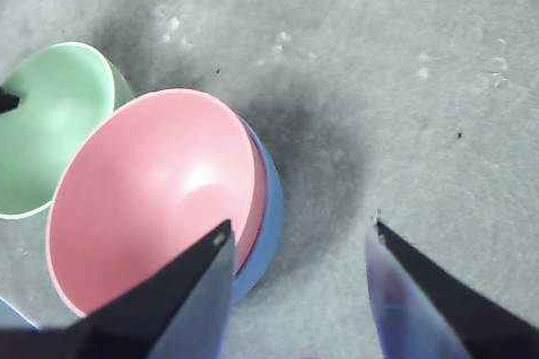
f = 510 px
Q1. Does reaching the red bowl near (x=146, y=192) mean moving the hand left or right?
A1. left

Q2. If the hand keeps moving straight where it points, how far until the fingertips are level with the red bowl? Measure in millimeters.
A2. about 226mm

